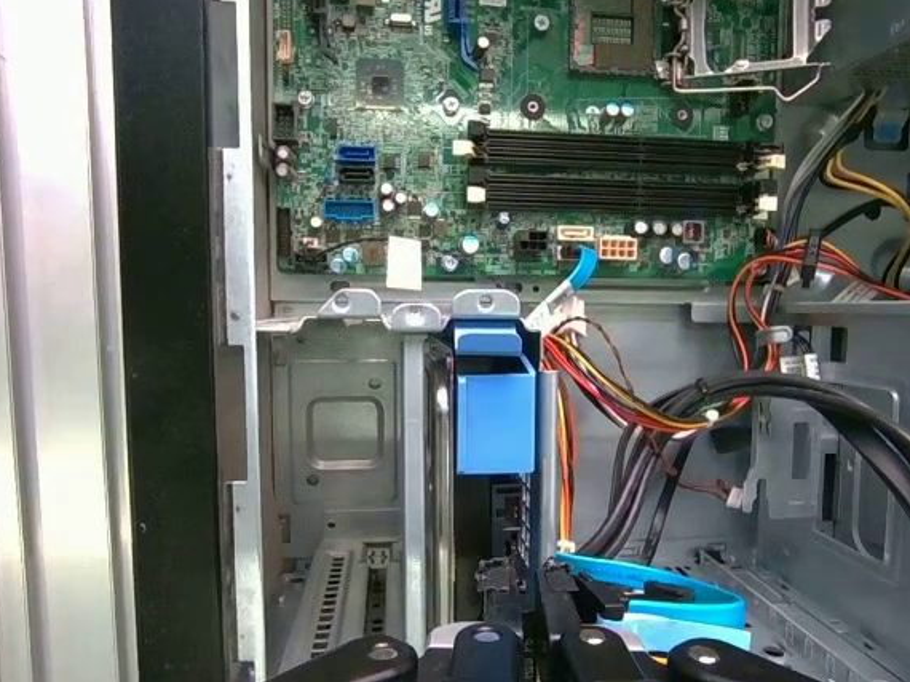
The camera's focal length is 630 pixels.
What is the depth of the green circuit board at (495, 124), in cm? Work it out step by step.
Actual size ≈ 24.4 cm
Edge pixels: (272, 124), (773, 124)
Size in pixels = 773 - 272 = 501 px
Depth = focal length × actual size / size in pixels = 630 × 24.4 / 501 = 30.7 cm
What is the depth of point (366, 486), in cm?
32.0
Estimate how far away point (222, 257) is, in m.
0.143
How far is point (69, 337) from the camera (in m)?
0.297
